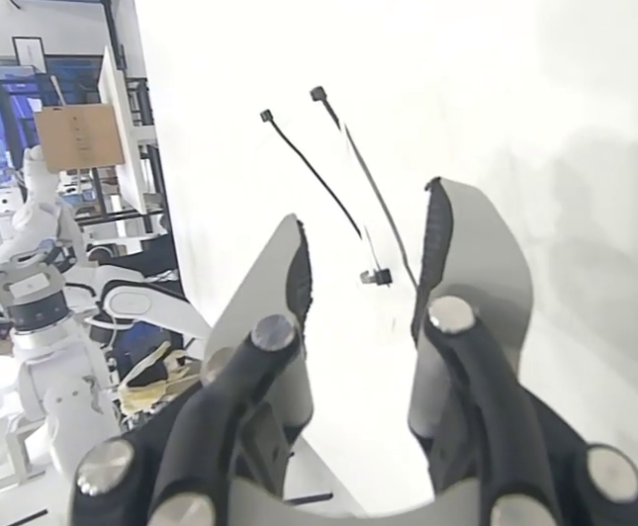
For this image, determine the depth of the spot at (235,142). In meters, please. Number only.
0.396
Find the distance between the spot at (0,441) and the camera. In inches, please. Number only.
209.8
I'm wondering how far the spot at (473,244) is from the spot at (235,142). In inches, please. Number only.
13.2
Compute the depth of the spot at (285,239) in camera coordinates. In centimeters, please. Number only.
11.6
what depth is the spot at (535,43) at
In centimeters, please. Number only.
12.1
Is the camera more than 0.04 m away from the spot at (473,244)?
Yes.
